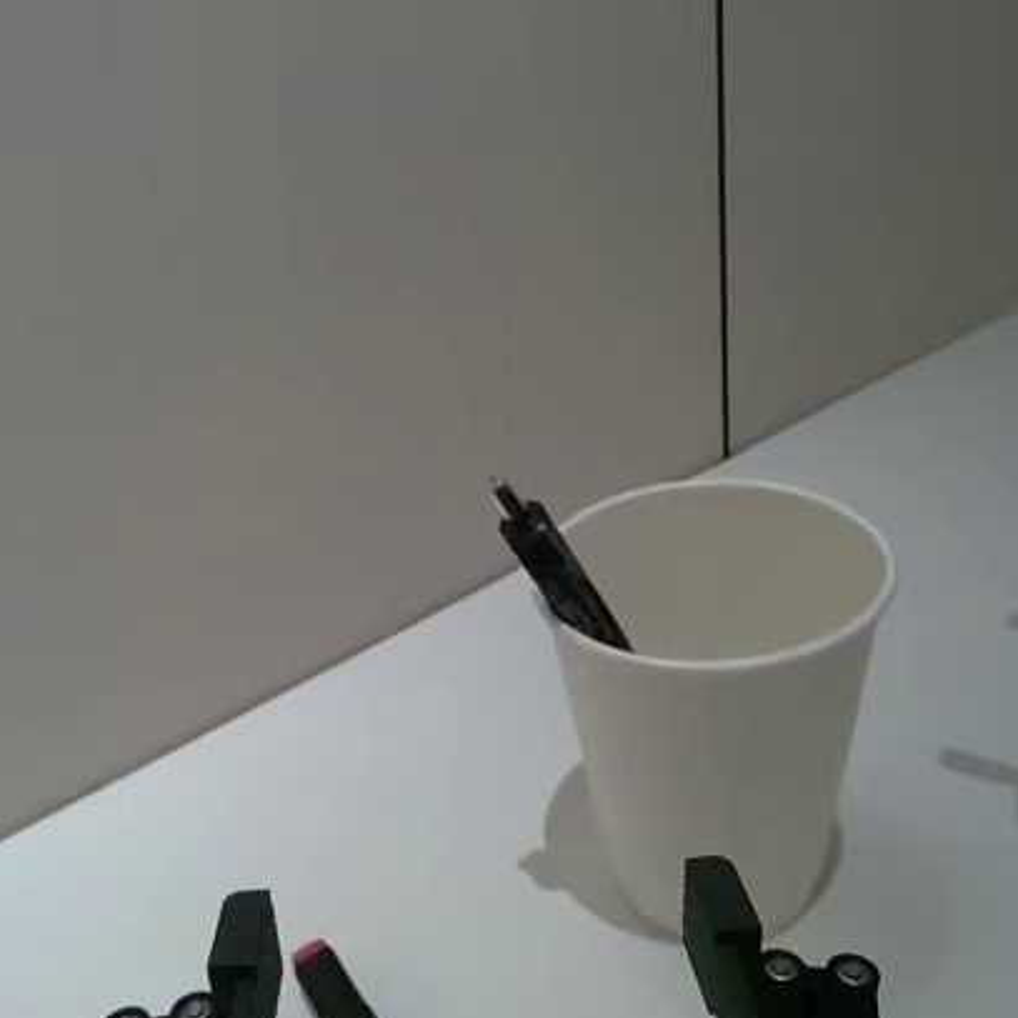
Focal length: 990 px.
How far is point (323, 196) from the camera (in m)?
0.356
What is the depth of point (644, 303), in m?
0.468
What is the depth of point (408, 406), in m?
0.413
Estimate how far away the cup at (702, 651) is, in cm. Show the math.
Actual span ≈ 12.6 cm
Edge pixels: (637, 909), (744, 485)
Apparent span = √((744 - 637)² + (909 - 485)²) = 437 px
Depth = focal length · actual span / apparent span = 990 · 12.6 / 437 = 28.5 cm
